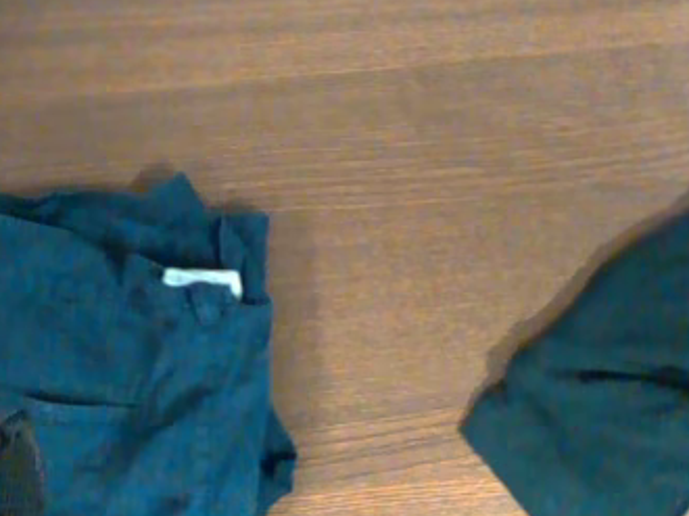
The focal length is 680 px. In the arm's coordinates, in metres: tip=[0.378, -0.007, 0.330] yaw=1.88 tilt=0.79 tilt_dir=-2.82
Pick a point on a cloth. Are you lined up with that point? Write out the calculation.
Cloth: pixel (19, 312)
Where the gripper would land if lowered straight down: (379, 440)
Gap right in the picture ≈ -0.212 m
Gap up in the picture ≈ 0.069 m
Picture right, in the arm's axes = (cos(yaw), sin(yaw)) = (cos(1.88), sin(1.88)) = (-0.304, 0.953)
Picture up, in the arm's axes = (-sin(yaw), cos(yaw)) = (-0.953, -0.304)
Move = gap right · picture right + gap up · picture up = -0.212 · (-0.304, 0.953) + 0.069 · (-0.953, -0.304) = (-0.001, -0.223) m
Target = tip + move = (0.378, -0.007) + (-0.001, -0.223) = (0.377, -0.230) m
Distance to move = √((-0.001)² + (-0.223)²) = 0.223 m
Lined up (within 0.02 m)? 0.223 ≥ 0.02, so no
